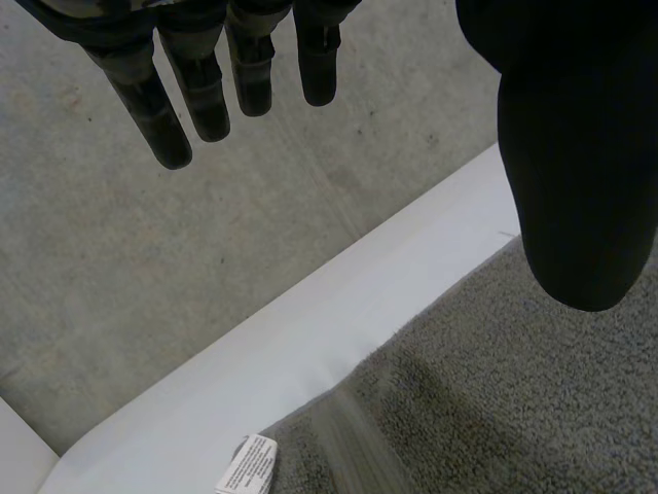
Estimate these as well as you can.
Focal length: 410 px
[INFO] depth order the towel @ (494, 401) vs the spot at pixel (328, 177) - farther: the spot at pixel (328, 177)
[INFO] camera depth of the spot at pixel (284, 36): 64 centimetres
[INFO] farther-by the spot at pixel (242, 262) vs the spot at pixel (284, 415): 33 centimetres
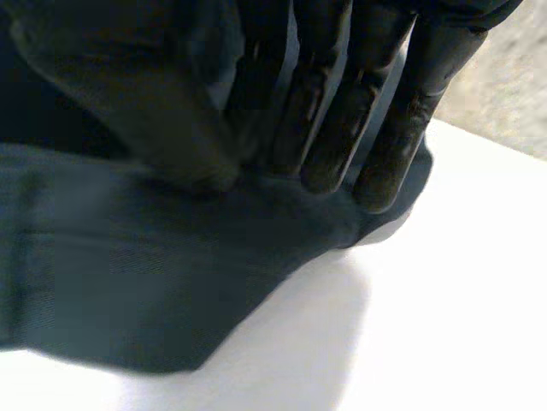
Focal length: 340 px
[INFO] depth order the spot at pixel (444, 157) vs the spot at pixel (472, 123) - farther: the spot at pixel (472, 123)
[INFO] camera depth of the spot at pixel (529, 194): 36 centimetres
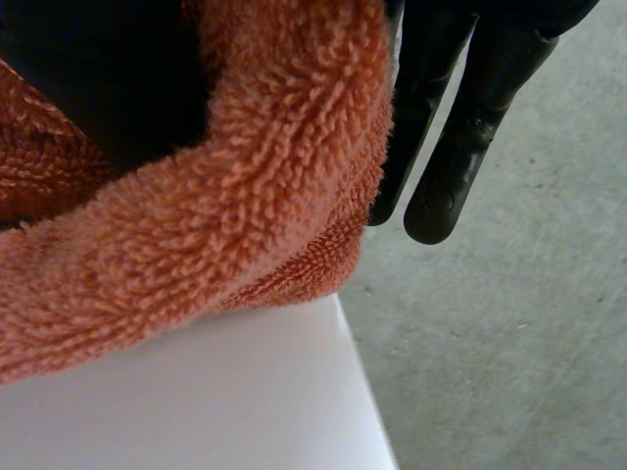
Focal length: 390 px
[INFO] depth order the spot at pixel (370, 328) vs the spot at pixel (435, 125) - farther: the spot at pixel (370, 328)
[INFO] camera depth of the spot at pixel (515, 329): 62 centimetres
